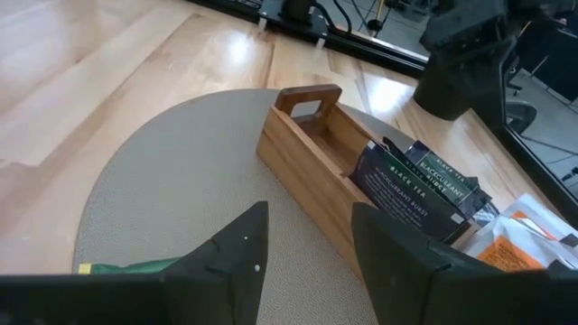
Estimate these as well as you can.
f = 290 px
Q: Given the gripper's current pointing direction, how far ahead of the fingertips is the wooden tray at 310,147? In metres, please.
A: 0.106
Q: Given the gripper's current pointing direction, how far ahead of the fingertips is the green packet at 147,265? In metres, please.
A: 0.034
Q: For the hand to aim right at the green packet at 147,265, up or down according to its camera?
A: down
Q: Could you tell me how far to the left or right the green packet at 147,265 is from the fingers? In metres, please.
A: 0.087 to the left
